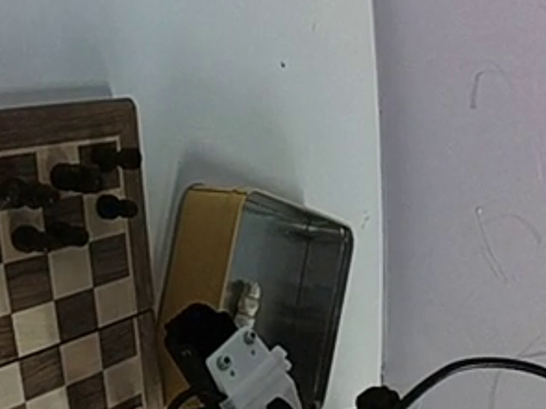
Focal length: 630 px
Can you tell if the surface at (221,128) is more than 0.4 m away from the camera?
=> yep
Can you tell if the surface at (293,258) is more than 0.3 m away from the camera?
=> yep
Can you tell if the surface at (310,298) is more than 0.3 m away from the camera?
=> yep
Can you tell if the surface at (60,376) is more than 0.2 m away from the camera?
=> yep
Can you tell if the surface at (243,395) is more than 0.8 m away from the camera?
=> nope
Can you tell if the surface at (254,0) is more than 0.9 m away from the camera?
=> nope
